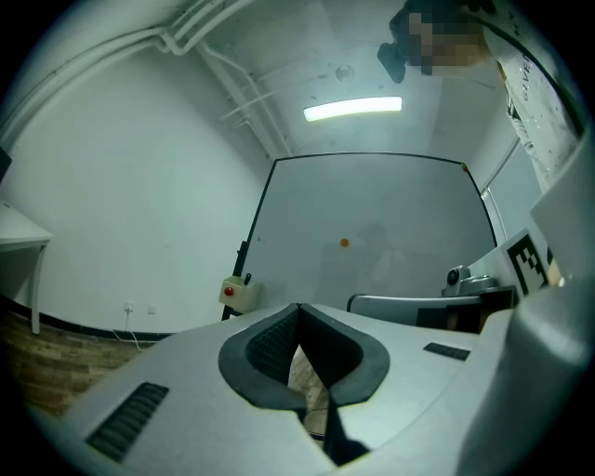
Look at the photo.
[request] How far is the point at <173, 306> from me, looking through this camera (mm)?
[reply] About 1271mm.
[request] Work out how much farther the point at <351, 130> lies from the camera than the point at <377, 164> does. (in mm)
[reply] About 1463mm.
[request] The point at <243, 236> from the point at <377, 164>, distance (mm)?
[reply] About 2215mm.
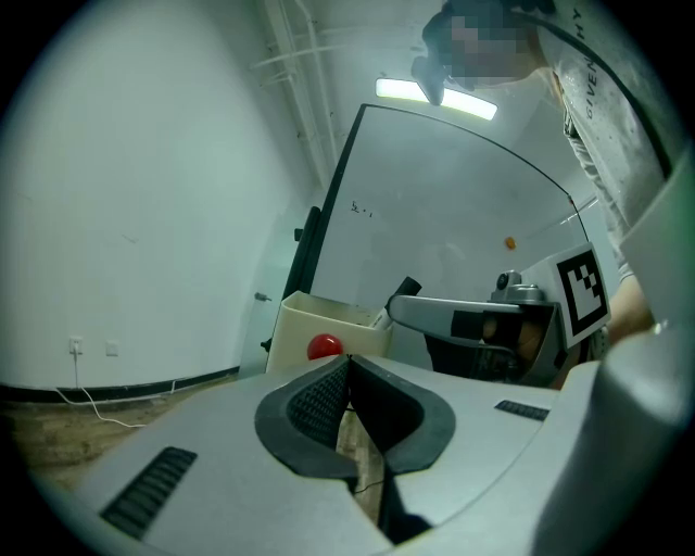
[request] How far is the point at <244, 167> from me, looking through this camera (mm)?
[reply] About 1379mm.
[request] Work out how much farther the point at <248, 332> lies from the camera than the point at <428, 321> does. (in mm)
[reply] About 1751mm.
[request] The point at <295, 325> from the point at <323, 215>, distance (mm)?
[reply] About 231mm.
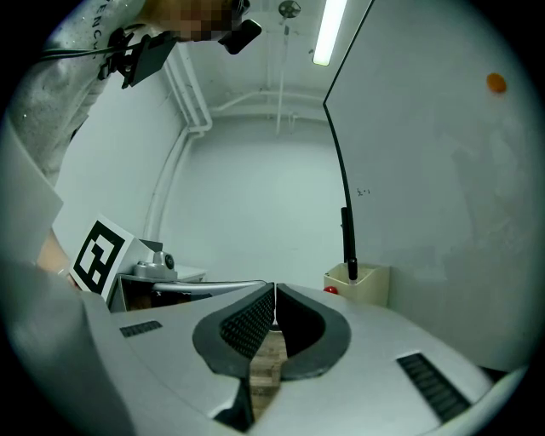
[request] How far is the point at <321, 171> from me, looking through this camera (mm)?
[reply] About 1958mm.
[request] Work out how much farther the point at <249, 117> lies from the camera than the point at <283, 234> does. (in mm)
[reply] About 414mm.
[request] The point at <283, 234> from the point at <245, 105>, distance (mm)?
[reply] About 2265mm.
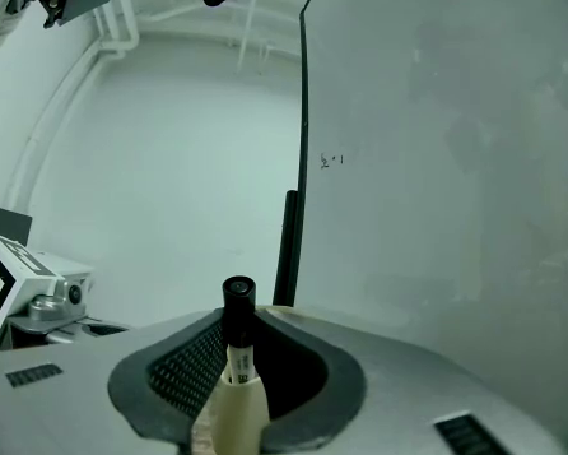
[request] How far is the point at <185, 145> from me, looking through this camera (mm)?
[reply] About 1467mm.
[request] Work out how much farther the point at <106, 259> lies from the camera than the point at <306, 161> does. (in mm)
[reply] About 856mm.
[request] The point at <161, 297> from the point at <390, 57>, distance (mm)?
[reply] About 1760mm.
